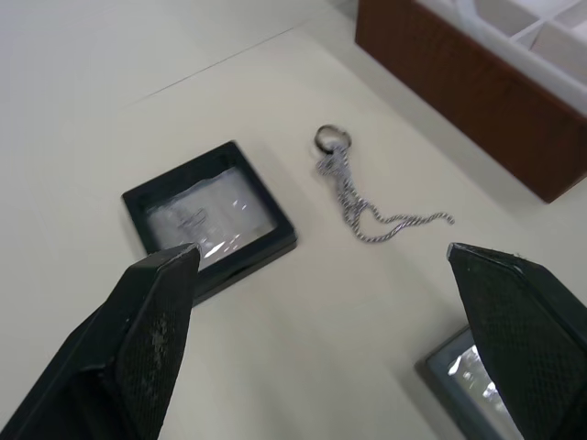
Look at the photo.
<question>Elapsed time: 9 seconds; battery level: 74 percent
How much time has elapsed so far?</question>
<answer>The elapsed time is 9 seconds.</answer>
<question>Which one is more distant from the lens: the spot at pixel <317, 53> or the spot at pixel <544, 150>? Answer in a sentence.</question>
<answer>I think the spot at pixel <317, 53>.</answer>
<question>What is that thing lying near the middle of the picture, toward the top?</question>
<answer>It is a thin silver chain attached to a metal ring.</answer>
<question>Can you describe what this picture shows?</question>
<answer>A silver chain with a ring lies between two dark, clear-topped cases and a brown box with white compartments, with two black gripper fingers in the foreground.</answer>
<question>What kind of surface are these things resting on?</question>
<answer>A plain, off-white tabletop</answer>
